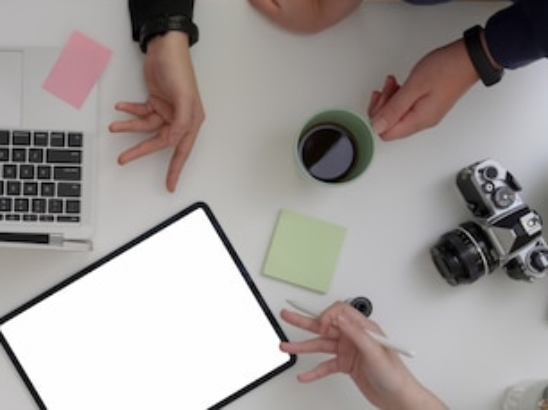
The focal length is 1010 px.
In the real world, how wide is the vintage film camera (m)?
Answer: approx. 0.120 metres
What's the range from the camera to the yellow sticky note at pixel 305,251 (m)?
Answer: approx. 1.147 metres
